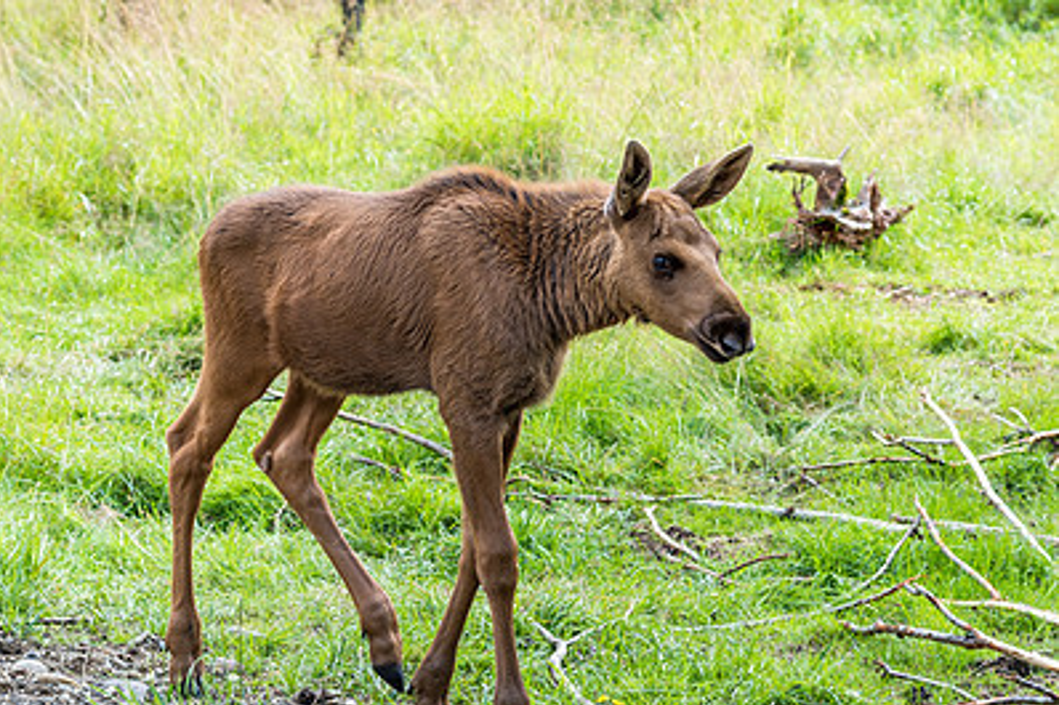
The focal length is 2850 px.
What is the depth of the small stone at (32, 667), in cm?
1000.8
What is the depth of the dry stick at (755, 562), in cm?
1226.6
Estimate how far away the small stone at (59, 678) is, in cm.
984.0
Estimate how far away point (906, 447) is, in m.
13.320
